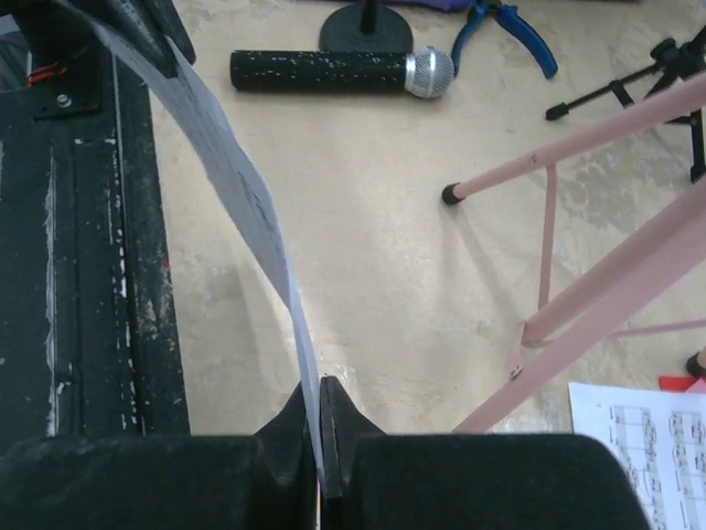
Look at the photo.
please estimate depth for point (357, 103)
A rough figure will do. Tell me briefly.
Roughly 53 cm from the viewpoint.
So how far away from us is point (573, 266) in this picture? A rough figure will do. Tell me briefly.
That's 46 cm.
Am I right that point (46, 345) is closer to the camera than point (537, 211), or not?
Yep.
